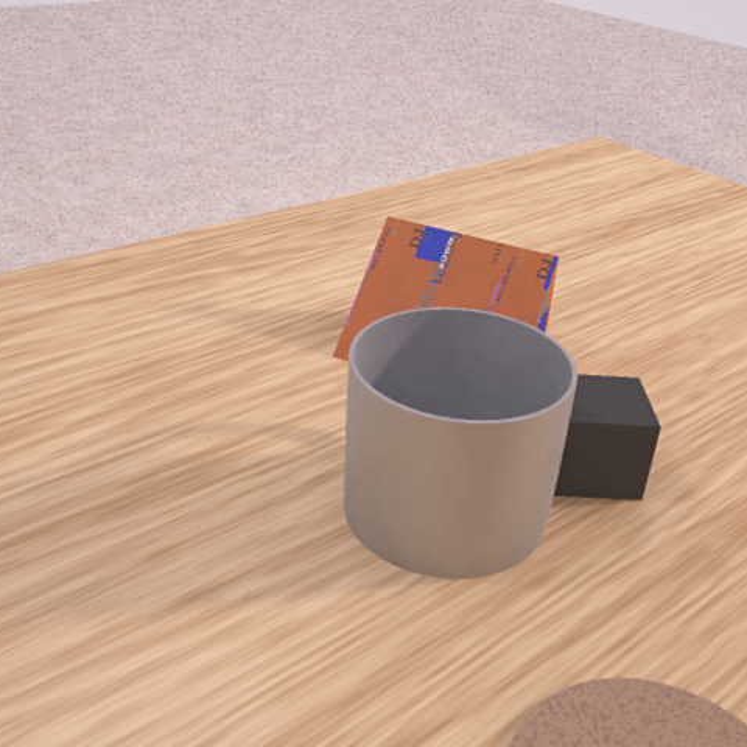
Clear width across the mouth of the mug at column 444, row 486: 0.09 m
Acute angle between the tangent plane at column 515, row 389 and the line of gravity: 0°
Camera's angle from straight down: 59°
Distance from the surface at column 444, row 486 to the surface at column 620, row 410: 0.11 m
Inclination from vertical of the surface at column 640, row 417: 88°
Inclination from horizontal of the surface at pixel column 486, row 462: 90°
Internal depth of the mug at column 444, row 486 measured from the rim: 0.07 m
